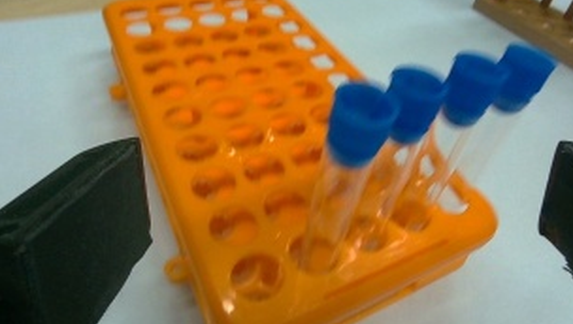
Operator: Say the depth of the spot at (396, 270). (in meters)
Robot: roughly 0.154 m
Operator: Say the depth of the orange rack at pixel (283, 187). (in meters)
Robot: roughly 0.174 m
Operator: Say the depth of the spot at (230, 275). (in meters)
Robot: roughly 0.145 m
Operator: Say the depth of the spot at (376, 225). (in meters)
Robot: roughly 0.156 m
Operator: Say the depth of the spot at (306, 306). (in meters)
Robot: roughly 0.139 m
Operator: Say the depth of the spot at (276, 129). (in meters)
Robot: roughly 0.202 m
